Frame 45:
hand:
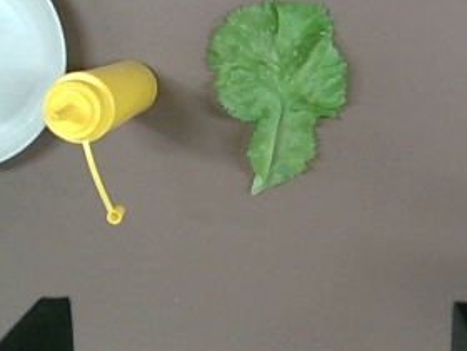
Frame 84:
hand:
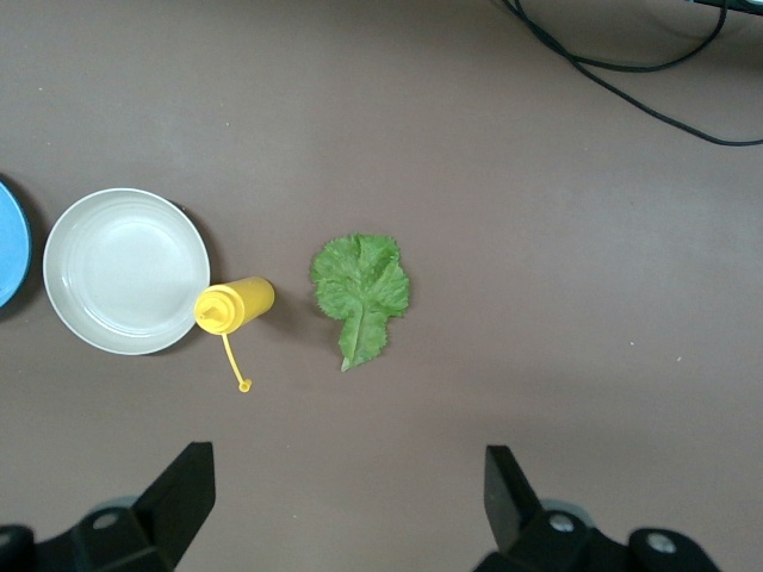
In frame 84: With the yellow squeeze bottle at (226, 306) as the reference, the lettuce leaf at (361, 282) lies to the right in the picture.
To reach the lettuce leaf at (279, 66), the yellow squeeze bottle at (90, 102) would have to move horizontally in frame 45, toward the right.
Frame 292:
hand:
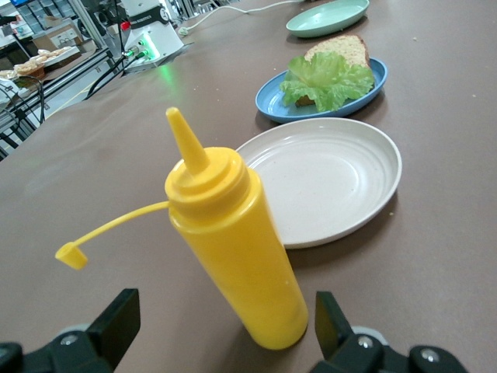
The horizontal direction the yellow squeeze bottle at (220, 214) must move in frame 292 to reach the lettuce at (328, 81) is right.
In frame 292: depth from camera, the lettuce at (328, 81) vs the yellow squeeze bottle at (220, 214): farther
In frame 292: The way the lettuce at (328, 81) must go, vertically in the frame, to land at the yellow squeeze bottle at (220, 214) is down.
